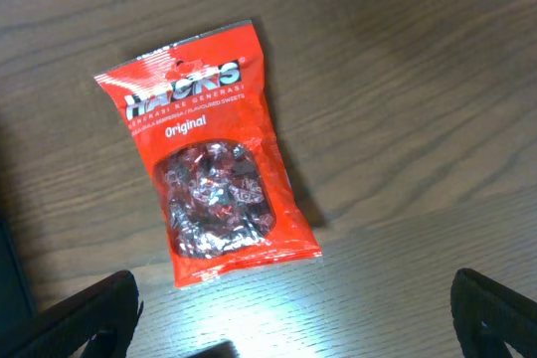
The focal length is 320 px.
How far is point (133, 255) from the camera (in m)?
0.256
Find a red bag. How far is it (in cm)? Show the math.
Position in the image: (185, 90)
Edges: (172, 44), (243, 267)
Apparent size = sqrt((243 - 172)^2 + (267 - 44)^2) = 234 px
Real size ≈ 16.2 cm
Depth = focal length * real size / apparent size = 320 * 16.2 / 234 = 22.2 cm
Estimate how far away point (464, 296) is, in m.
0.085
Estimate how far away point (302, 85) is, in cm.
23.5
